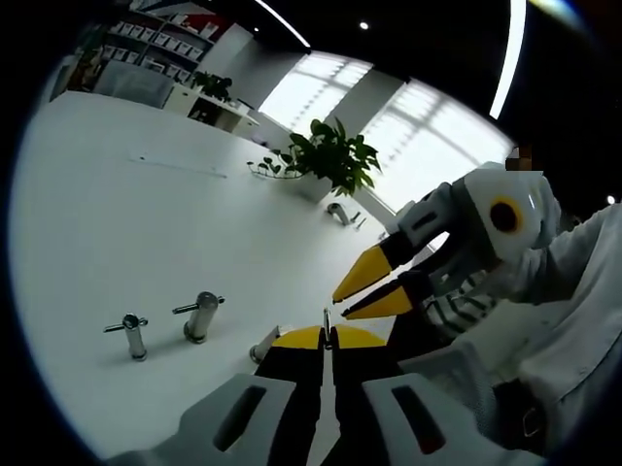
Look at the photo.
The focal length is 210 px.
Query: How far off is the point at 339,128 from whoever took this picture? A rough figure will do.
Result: 0.8 meters
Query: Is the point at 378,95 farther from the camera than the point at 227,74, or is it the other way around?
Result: the point at 227,74
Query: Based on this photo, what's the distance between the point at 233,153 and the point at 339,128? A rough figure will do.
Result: 0.5 meters
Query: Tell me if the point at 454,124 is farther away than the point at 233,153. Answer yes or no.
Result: yes
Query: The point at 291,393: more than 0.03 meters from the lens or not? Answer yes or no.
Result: yes
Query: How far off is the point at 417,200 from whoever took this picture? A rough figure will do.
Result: 2.2 meters
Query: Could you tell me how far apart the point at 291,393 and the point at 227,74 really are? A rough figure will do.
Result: 5.8 meters
